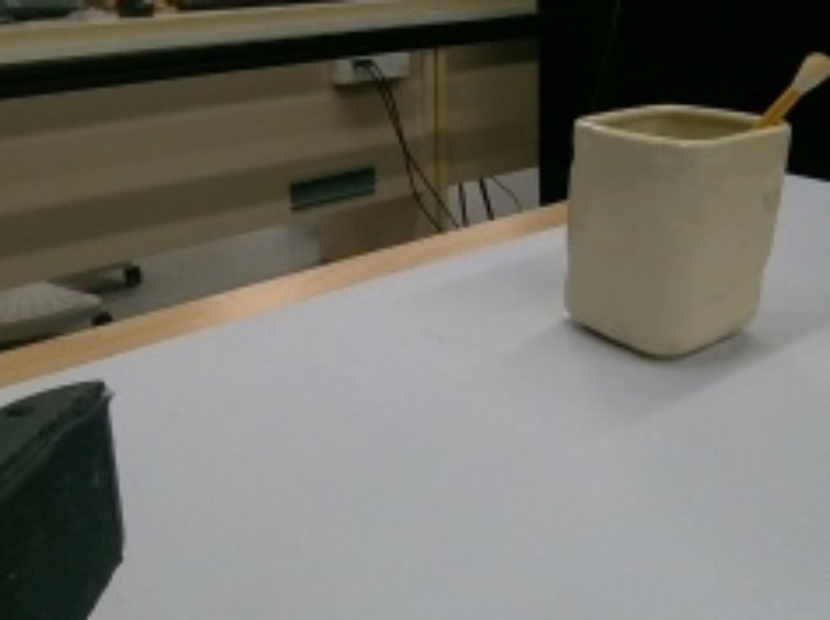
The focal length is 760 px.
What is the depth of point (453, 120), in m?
1.698
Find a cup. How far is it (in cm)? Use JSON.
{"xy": [677, 166], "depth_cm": 32.8}
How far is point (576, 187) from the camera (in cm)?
37.1
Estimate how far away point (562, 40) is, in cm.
145.3
